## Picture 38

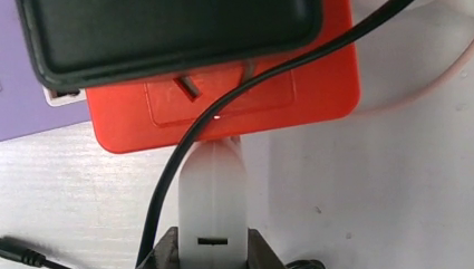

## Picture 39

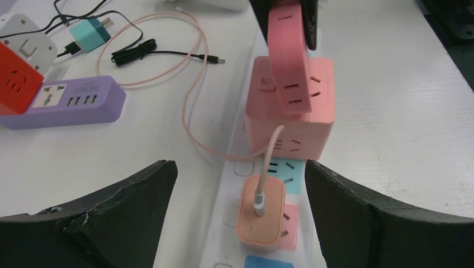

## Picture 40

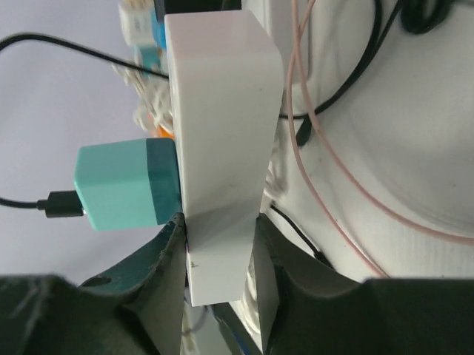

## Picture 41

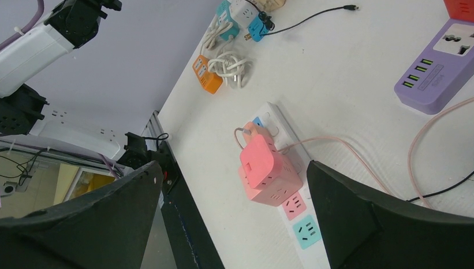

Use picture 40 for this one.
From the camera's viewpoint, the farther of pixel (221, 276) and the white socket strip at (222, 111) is pixel (221, 276).
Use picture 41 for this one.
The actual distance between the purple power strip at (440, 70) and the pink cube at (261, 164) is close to 9.0 in.
